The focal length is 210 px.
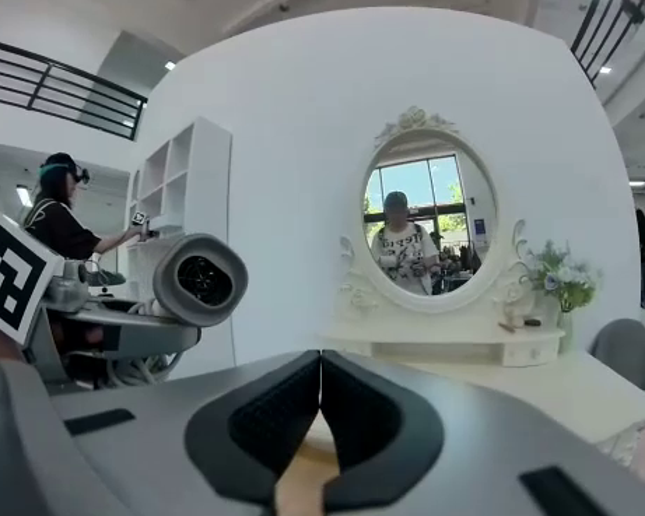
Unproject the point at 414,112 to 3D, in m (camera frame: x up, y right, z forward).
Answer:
(0.504, 0.327, 0.610)

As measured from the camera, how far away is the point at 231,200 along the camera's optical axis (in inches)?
42.11

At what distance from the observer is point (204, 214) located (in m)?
0.96

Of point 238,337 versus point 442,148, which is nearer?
point 442,148

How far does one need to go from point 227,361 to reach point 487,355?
1.17m

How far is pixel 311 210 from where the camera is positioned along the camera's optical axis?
836 mm

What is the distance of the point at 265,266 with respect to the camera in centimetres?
95.4

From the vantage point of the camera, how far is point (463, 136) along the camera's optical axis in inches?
22.27

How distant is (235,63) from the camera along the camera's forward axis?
45.14 inches

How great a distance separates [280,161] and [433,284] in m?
0.82

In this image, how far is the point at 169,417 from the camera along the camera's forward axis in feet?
0.15

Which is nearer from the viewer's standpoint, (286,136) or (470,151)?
(470,151)

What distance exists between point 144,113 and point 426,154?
352.8 cm

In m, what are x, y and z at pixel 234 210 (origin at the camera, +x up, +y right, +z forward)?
(0.250, -0.470, 1.056)

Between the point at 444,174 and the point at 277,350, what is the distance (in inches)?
38.50

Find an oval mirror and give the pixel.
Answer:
[428, 211]

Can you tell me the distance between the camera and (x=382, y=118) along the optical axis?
2.274 ft

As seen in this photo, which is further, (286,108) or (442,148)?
(286,108)
